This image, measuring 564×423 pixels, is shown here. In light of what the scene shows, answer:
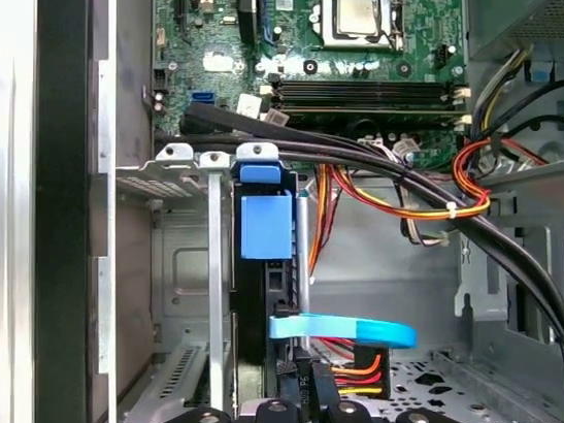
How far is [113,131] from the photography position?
15.9 cm

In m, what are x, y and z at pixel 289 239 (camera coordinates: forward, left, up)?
(0.169, -0.003, -0.012)

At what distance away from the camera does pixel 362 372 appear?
6.94 inches

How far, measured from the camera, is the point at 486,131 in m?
0.310

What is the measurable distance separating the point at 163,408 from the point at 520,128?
0.331m

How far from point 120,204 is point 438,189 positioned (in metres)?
0.190

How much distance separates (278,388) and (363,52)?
0.846 feet

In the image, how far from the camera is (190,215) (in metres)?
0.318

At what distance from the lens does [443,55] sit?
0.317m

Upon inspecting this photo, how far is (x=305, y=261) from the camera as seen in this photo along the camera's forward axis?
0.581ft

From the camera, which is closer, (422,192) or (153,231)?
(422,192)

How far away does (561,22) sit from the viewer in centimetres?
27.7

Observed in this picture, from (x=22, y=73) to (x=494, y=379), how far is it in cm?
42.1

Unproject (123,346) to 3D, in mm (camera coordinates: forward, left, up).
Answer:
(225, 89, -75)

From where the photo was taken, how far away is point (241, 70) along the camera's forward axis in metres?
0.313

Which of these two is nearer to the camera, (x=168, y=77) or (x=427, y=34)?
(x=168, y=77)

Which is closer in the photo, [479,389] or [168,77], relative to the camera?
[479,389]

